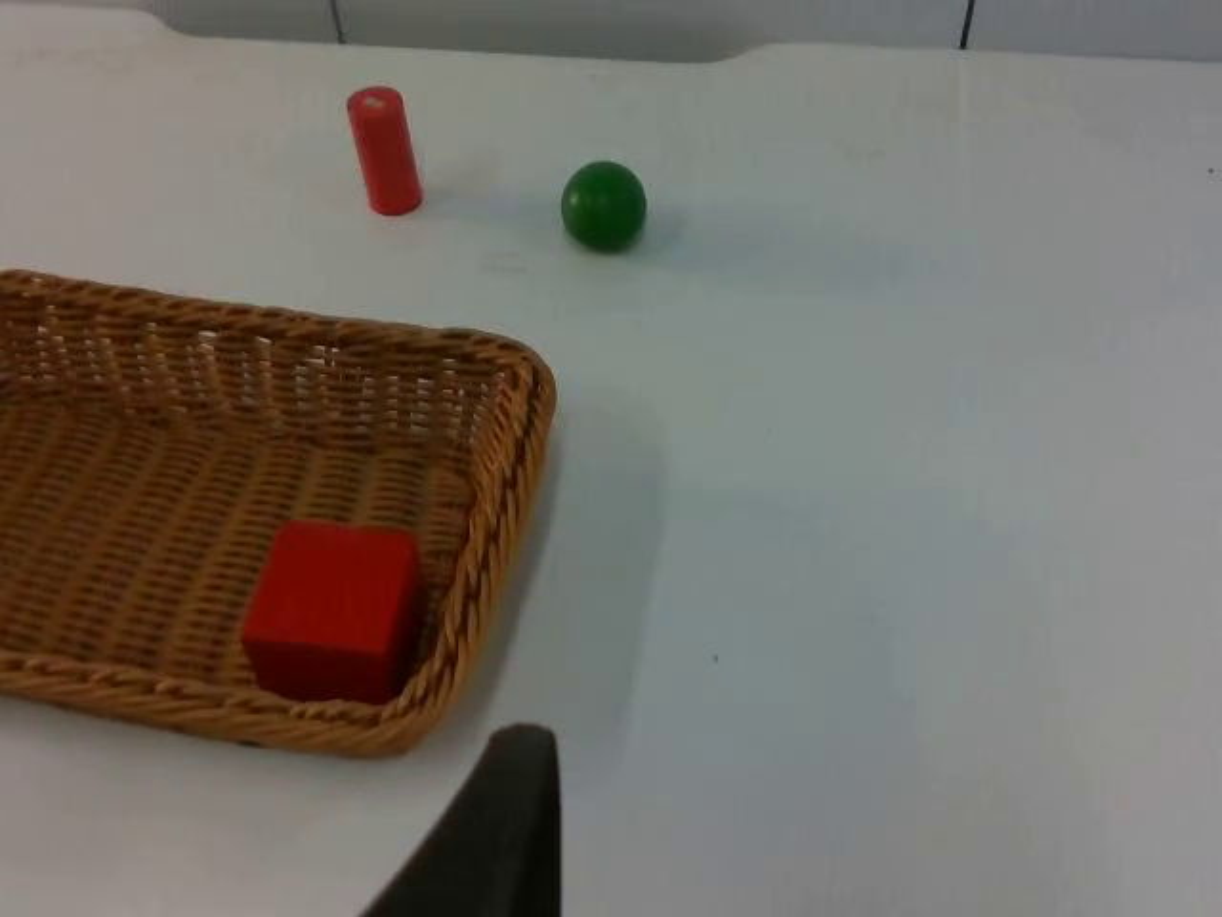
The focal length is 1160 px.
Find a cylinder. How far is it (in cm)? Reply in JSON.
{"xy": [384, 151], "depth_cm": 60.6}
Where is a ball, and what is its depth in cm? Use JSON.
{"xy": [606, 203], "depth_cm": 57.9}
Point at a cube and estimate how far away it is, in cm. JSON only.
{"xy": [335, 608], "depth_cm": 38.8}
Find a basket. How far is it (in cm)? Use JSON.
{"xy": [501, 501], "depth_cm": 42.7}
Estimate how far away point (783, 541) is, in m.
0.479
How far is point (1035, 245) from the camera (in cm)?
60.1
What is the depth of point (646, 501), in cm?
49.6
